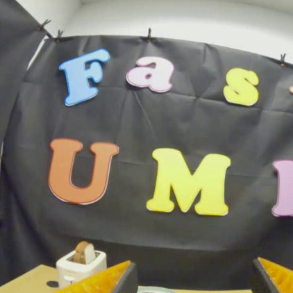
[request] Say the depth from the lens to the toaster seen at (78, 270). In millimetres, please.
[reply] 553 mm
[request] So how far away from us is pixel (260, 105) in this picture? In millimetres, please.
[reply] 1026 mm
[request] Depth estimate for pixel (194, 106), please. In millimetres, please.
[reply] 1031 mm
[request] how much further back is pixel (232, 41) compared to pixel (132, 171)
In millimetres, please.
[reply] 230 mm
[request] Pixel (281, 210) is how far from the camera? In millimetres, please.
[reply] 851 mm
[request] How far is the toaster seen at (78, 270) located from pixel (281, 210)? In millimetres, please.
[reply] 877 mm
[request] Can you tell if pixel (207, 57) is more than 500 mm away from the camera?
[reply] Yes
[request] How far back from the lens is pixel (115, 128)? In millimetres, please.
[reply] 1011 mm
